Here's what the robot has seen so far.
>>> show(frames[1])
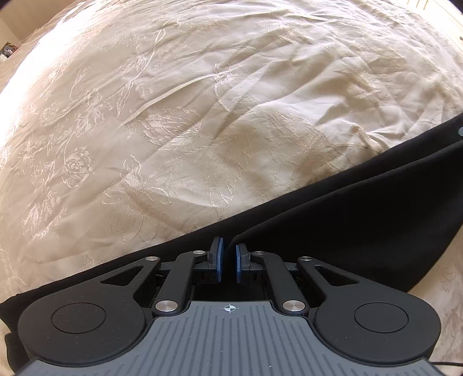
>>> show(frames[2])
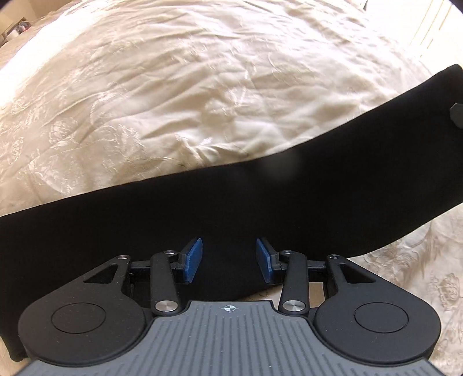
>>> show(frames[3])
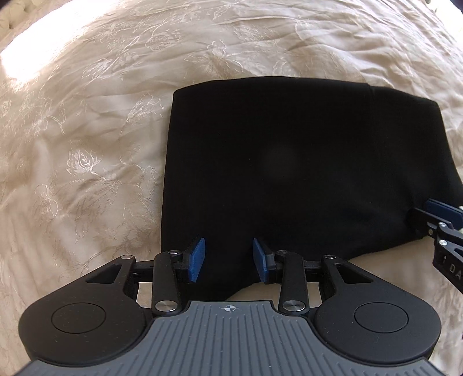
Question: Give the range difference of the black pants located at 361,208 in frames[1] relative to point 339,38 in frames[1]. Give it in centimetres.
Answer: -8.8

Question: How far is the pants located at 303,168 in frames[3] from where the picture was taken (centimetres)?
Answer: 17.4

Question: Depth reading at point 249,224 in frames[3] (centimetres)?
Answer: 17.0

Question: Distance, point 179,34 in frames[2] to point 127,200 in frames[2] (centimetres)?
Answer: 29.2

